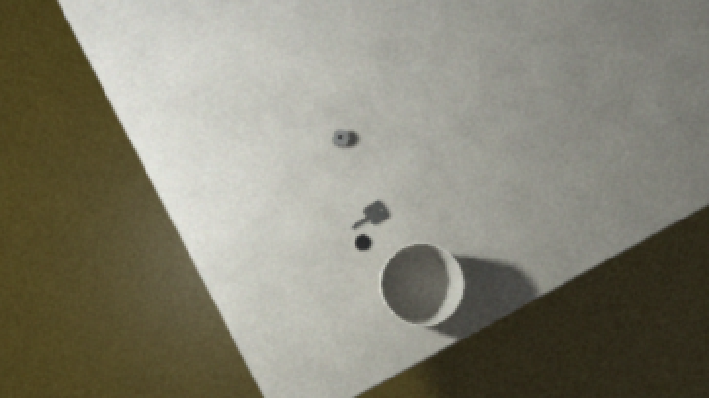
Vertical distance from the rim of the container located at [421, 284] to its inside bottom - 4 in
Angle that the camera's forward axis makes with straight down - 7 degrees
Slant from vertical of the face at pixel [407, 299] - 90 degrees
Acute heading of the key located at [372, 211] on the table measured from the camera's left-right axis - 32 degrees
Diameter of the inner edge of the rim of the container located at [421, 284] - 4 in
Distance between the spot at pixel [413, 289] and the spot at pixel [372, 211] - 4 in
